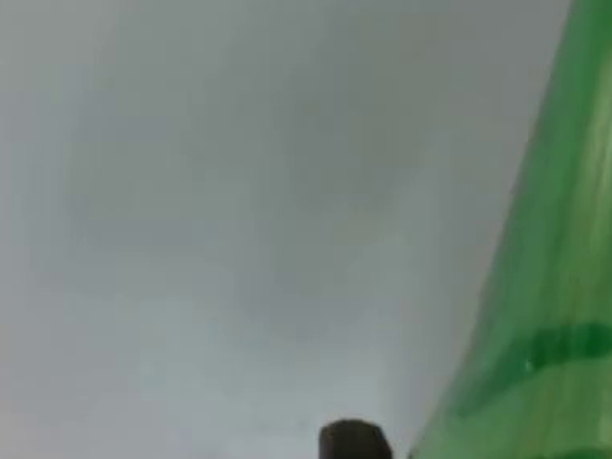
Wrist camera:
What depth would a depth sensor at the camera report for the spot at (209,380)?
(A) 18 cm (B) 26 cm
(A)

Checking: how far is the spot at (318,138) from my camera right now?
(A) 29 cm (B) 11 cm (C) 48 cm (D) 18 cm
(D)

The spot at (506,193): more than 8.5 cm from the lens or not?
(A) No (B) Yes
(B)

